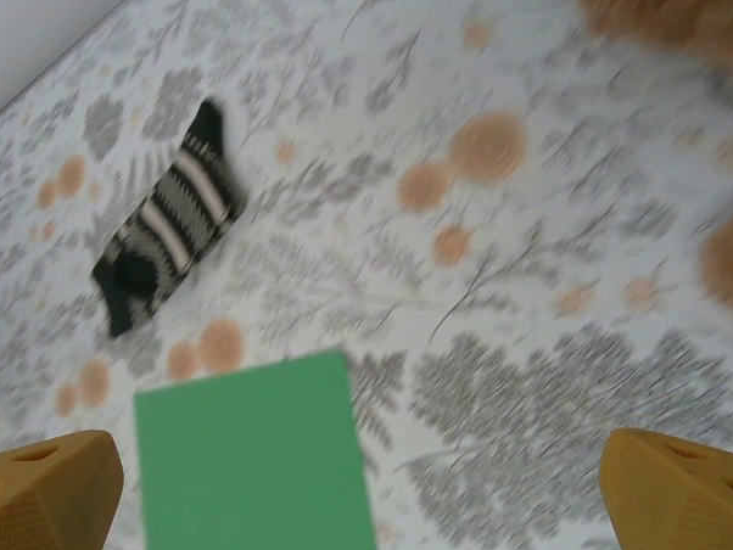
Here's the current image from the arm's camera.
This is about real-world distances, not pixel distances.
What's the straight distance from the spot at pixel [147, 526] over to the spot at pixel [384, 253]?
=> about 10.6 inches
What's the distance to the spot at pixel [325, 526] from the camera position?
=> about 11.0 inches
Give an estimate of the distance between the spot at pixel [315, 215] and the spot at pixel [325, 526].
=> about 7.4 inches
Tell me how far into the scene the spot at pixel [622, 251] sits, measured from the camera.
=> about 8.8 inches
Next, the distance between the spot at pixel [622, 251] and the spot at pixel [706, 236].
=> about 1.3 inches
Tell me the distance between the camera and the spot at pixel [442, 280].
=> about 10.3 inches
